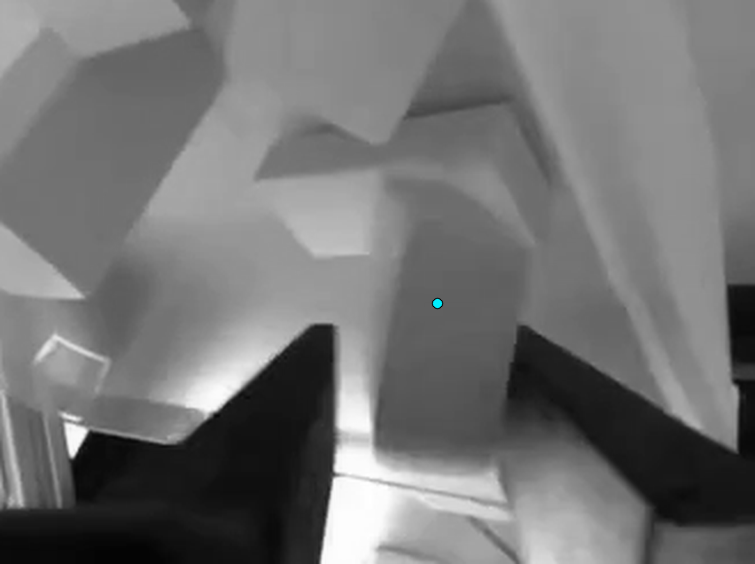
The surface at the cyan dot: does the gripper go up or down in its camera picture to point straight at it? Up.
